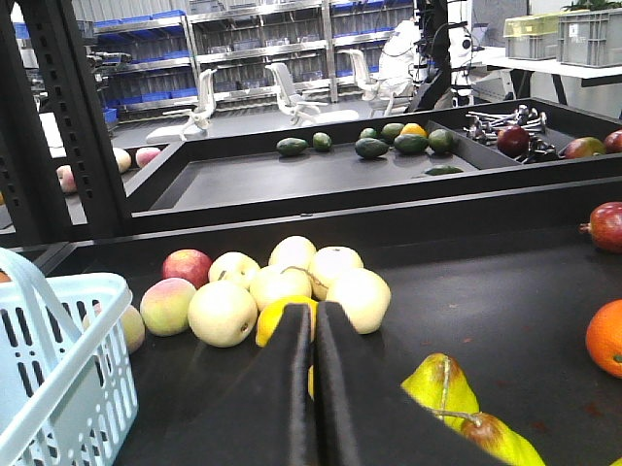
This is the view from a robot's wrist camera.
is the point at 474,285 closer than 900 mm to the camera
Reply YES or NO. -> YES.
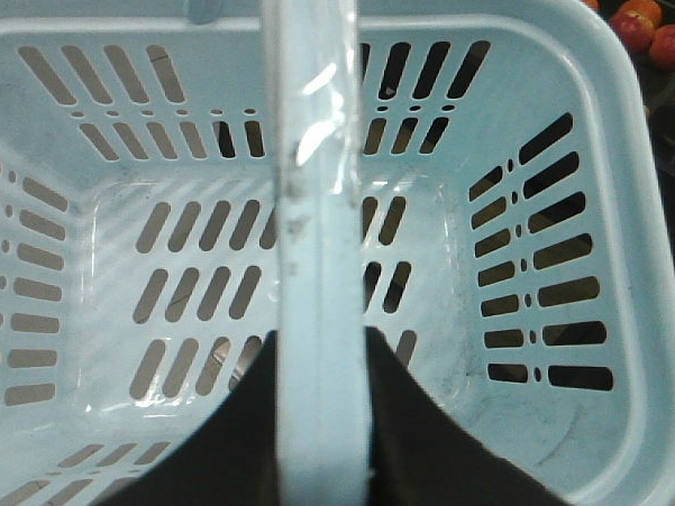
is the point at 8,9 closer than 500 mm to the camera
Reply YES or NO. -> YES.
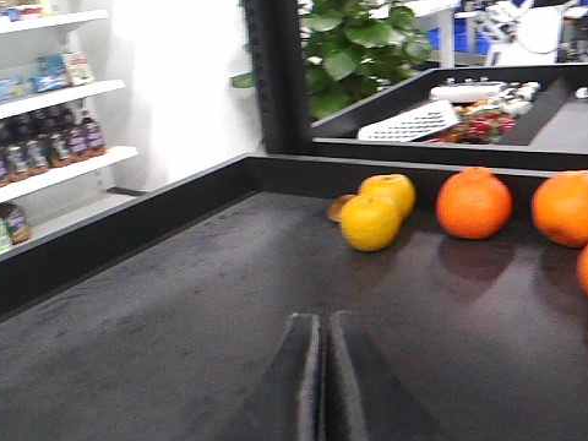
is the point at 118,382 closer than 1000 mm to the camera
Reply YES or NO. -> YES.
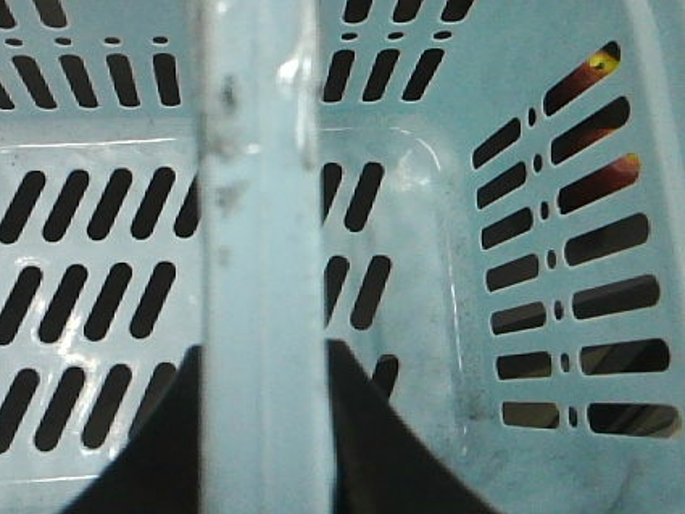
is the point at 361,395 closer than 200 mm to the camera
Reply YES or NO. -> YES.
